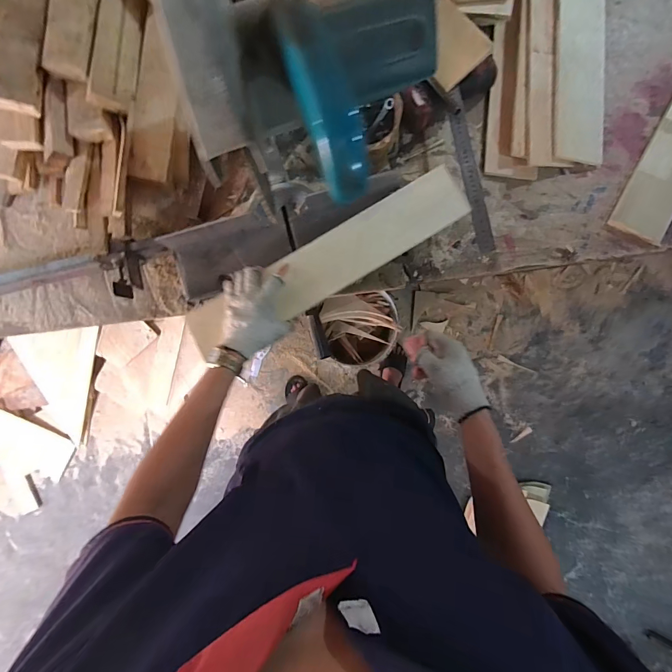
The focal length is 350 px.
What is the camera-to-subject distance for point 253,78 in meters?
0.347

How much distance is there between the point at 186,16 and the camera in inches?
10.47

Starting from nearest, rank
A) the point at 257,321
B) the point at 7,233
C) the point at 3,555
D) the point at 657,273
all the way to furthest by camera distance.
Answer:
the point at 257,321
the point at 7,233
the point at 657,273
the point at 3,555

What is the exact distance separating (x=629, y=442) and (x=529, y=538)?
121.7 cm

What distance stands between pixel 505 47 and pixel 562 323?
1.008 m

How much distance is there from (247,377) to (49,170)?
930 mm

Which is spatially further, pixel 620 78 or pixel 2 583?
pixel 2 583

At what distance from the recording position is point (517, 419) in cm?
138.1

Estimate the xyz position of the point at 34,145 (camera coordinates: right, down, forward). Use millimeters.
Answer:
(-547, -345, 635)

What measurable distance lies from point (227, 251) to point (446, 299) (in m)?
0.984

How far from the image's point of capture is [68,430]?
4.738ft

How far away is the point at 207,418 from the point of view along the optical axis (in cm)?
51.3

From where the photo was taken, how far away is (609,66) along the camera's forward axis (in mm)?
704

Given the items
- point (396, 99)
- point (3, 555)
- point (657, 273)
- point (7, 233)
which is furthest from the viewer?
point (3, 555)

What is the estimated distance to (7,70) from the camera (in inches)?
21.69

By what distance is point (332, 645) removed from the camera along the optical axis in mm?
216

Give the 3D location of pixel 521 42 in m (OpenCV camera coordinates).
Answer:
(0.357, -0.567, 0.677)

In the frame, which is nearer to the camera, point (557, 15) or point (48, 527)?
point (557, 15)

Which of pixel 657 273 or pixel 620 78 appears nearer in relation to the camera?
pixel 620 78

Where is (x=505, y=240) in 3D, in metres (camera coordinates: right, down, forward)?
(0.338, -0.190, 0.700)

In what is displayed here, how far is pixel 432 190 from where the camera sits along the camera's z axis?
2.075 feet

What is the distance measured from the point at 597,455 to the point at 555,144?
1183 mm

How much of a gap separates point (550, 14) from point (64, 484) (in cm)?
213.9
